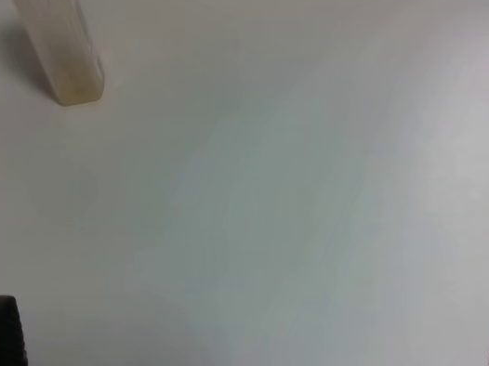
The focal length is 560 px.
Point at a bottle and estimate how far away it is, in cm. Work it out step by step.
Location: (59, 45)
Edges: (33, 46), (86, 26)
Span in the image = sqrt((86 - 33)^2 + (46 - 26)^2) = 57 px
Physical span: about 4.1 cm
Distance = focal length * physical span / span in the image = 560 * 4.1 / 57 = 40.3 cm
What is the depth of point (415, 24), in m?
0.551
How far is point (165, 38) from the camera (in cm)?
52.8
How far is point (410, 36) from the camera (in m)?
0.541
